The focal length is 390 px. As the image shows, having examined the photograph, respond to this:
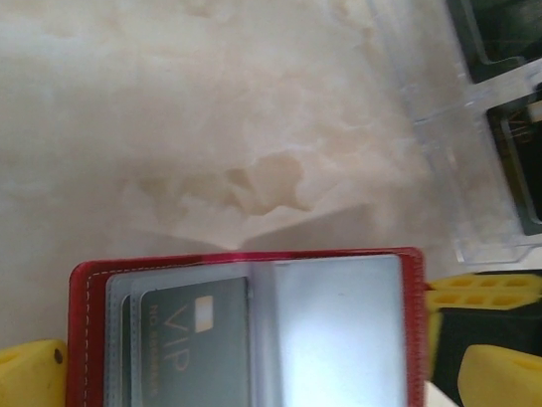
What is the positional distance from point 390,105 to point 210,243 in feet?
0.450

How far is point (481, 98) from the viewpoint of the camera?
9.15 inches

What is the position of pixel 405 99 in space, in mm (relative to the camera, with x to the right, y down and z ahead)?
(79, -62, 235)

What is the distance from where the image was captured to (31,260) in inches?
4.69

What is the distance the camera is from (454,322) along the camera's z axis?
155 mm

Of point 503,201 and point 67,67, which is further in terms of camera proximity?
point 503,201

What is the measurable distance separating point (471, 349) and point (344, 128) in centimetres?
13.5

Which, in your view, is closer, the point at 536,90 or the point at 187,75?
the point at 187,75

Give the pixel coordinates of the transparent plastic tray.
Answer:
[429, 126]

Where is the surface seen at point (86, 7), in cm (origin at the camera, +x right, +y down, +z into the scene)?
(-6.5, -6.8, 13.7)

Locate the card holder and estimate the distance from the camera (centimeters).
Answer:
[90, 305], 10.3 centimeters

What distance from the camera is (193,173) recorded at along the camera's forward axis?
15.3cm

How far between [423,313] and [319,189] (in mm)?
72

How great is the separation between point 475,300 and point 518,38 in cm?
14.6

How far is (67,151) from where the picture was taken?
128 mm

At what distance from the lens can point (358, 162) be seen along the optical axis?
207 mm

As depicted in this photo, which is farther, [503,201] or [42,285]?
[503,201]

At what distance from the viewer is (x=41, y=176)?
123 millimetres

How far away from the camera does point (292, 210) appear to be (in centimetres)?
17.9
